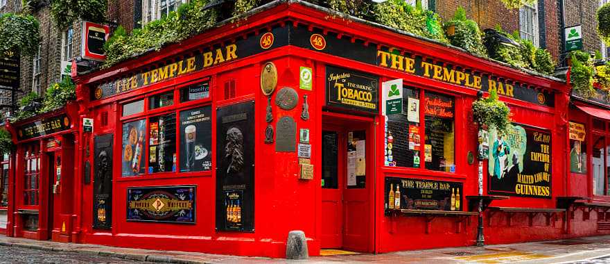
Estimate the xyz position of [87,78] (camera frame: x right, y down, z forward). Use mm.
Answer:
(-5859, -1449, 17234)

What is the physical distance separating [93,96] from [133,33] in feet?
7.49

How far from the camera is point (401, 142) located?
13.1 meters

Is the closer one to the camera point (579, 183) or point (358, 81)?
point (358, 81)

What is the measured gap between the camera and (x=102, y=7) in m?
17.9

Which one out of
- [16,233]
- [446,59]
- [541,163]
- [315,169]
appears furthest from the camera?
[16,233]

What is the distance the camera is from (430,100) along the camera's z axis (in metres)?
14.0

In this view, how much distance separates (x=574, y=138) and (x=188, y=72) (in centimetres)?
1096

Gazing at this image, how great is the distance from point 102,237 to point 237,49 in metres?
6.81

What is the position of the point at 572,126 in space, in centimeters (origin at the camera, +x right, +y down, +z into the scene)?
(744, -14, 1780)

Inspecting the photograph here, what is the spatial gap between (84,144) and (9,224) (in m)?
5.93

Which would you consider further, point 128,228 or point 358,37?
point 128,228

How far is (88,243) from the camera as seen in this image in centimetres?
1670

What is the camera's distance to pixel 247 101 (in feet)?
39.1

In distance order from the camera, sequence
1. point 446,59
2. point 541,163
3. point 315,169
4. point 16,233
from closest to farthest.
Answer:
point 315,169
point 446,59
point 541,163
point 16,233

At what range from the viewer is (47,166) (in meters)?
19.5

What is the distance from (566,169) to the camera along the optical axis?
1712 cm

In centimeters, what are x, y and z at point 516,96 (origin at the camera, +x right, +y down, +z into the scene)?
(532, -88, 1605)

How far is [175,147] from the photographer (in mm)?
14039

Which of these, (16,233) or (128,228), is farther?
(16,233)

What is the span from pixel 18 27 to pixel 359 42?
1406cm

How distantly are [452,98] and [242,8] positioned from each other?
5.45 meters

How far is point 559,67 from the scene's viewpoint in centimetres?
1819
